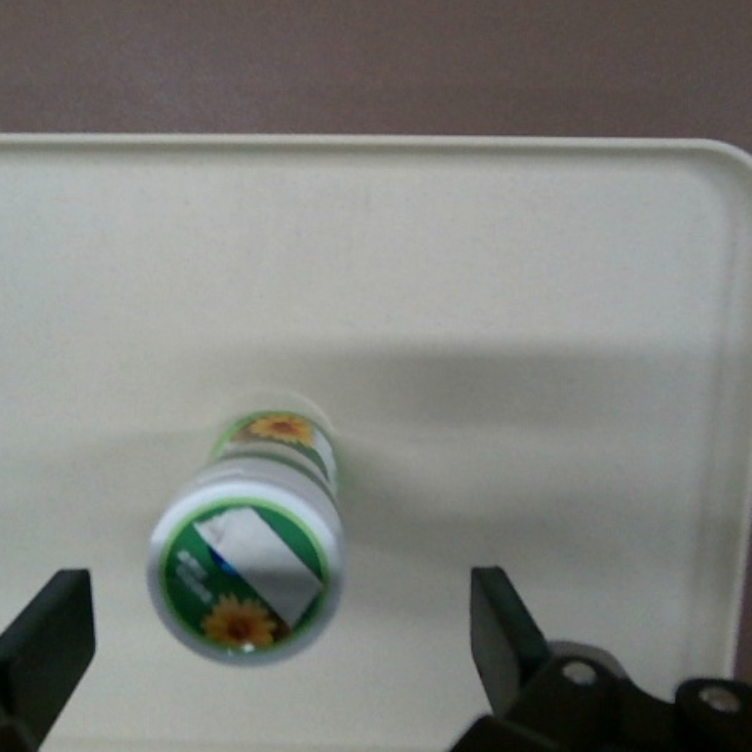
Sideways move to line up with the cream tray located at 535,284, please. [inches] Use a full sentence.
The left/right displacement of the cream tray located at 535,284 relative to the tool tip is 3.5 in right.
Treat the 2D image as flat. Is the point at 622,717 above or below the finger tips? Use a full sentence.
The point at 622,717 appears below the finger tips in the 2D image.
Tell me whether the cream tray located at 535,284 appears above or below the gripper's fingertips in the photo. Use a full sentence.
The cream tray located at 535,284 appears above the gripper's fingertips in the photo.
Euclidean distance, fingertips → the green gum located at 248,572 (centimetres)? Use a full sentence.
The gap from the gripper tips to the green gum located at 248,572 is around 1.3 cm.
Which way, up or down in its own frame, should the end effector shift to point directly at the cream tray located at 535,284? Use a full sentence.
For pointing at the cream tray located at 535,284, the required vertical shift in the gripper's own frame is up.
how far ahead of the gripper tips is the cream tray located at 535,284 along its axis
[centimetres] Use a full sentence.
Only counting the approach direction, the cream tray located at 535,284 is forward of the fingertip plane by 10.1 cm.
